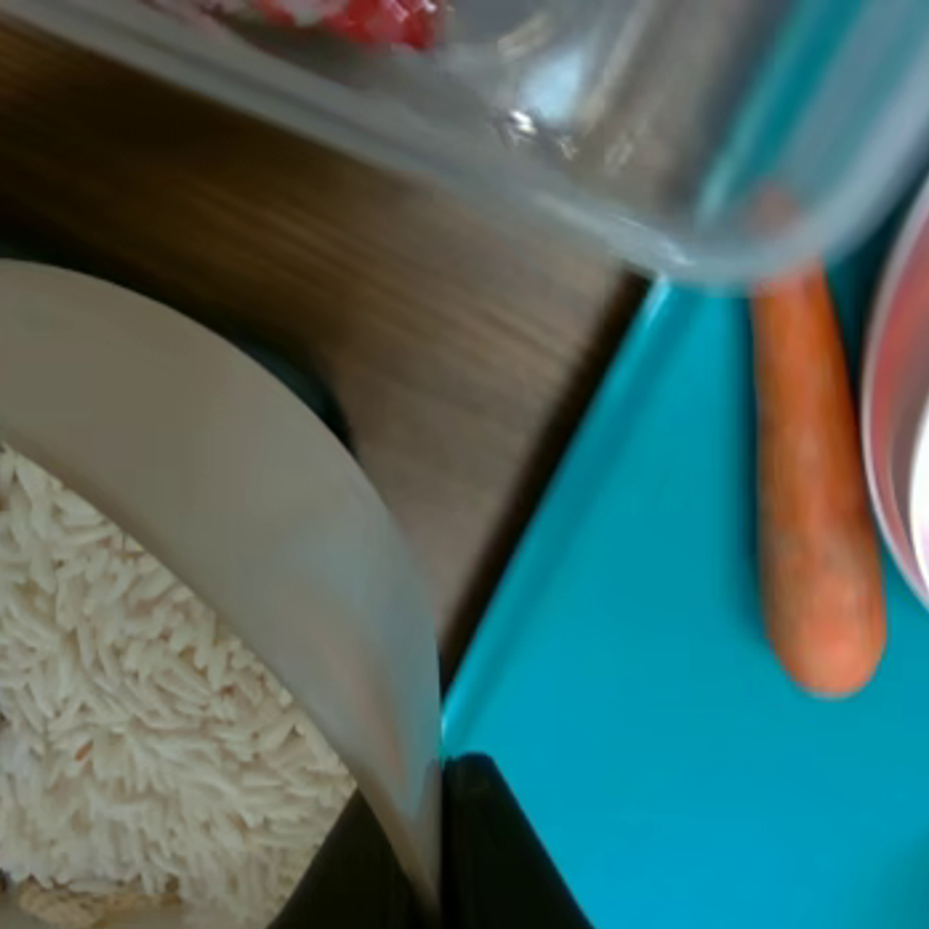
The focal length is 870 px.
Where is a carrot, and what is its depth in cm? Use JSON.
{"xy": [821, 573], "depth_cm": 20.0}
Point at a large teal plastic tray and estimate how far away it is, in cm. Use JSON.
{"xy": [773, 823], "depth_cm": 26.7}
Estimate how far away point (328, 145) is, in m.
0.19
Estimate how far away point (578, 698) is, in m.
0.25
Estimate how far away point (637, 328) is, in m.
0.19
